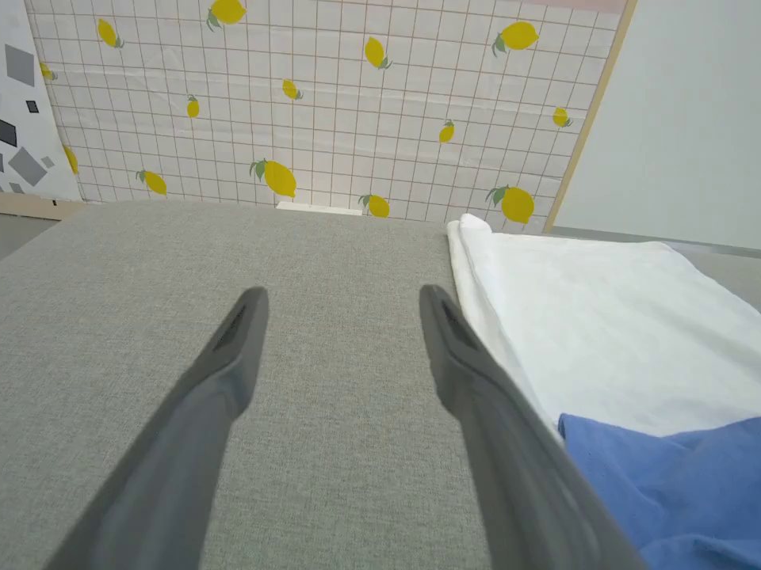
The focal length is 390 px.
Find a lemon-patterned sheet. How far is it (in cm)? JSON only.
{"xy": [396, 112], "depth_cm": 86.4}
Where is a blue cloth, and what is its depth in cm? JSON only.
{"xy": [720, 495], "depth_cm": 17.6}
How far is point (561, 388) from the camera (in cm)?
25.3
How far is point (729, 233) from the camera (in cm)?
107.8
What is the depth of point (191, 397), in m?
0.07
